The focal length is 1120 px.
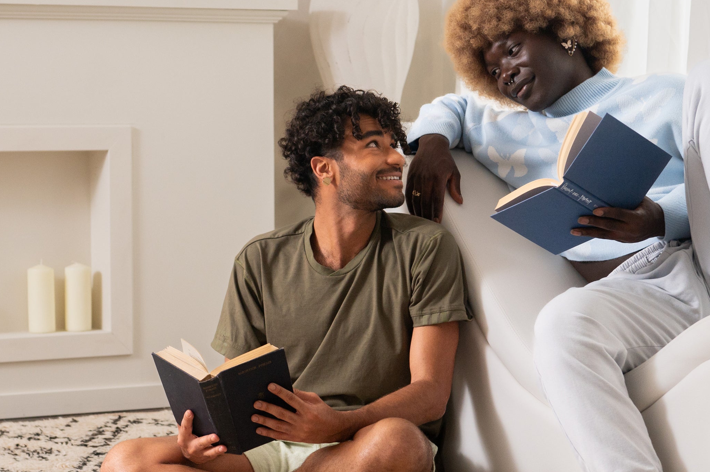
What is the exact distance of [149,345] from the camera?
3.10m

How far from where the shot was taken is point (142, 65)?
10.00ft

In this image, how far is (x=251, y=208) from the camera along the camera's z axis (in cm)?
319

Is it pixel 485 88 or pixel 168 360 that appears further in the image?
pixel 485 88

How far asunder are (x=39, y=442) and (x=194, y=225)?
0.78m

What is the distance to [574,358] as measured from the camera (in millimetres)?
1727

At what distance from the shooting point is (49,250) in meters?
3.20

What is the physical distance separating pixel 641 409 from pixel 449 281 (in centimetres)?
41

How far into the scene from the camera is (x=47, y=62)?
2.94 metres

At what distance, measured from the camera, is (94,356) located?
119 inches

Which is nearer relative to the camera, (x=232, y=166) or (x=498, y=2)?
(x=498, y=2)

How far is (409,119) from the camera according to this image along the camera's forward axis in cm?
378

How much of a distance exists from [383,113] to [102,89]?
1181mm

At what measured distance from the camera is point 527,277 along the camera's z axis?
2057 mm

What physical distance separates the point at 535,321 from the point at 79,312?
62.3 inches

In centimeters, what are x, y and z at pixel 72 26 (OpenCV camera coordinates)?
(-76, -56, 296)

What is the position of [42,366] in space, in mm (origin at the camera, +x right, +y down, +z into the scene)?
(-847, 354, 2992)

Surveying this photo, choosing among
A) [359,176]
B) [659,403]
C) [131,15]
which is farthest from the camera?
[131,15]

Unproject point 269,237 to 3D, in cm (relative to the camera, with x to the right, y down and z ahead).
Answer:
(-16, 0, 211)

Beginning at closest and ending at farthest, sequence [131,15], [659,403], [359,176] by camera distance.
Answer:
[659,403], [359,176], [131,15]

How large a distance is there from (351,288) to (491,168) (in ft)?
1.45

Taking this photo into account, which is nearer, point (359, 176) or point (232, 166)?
point (359, 176)

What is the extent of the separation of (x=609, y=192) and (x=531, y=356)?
303 mm
